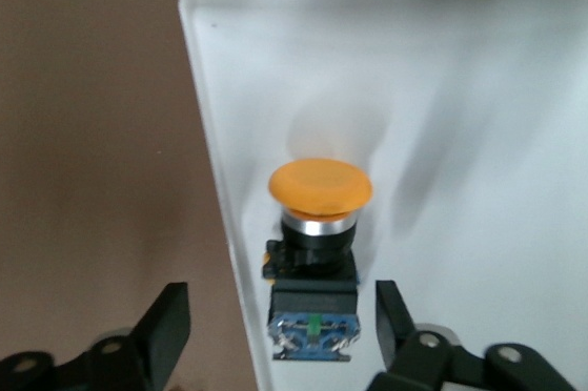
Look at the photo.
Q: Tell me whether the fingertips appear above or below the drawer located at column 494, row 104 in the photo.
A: Below.
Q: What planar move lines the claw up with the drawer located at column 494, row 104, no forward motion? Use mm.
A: Right: 90 mm, then up: 77 mm.
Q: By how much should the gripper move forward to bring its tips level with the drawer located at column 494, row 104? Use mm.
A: 17 mm.
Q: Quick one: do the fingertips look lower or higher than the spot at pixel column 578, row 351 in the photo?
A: Higher.
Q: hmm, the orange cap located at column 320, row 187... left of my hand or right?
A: Right.
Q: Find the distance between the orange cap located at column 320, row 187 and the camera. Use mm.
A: 153 mm.
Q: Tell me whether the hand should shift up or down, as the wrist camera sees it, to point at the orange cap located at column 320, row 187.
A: Up.
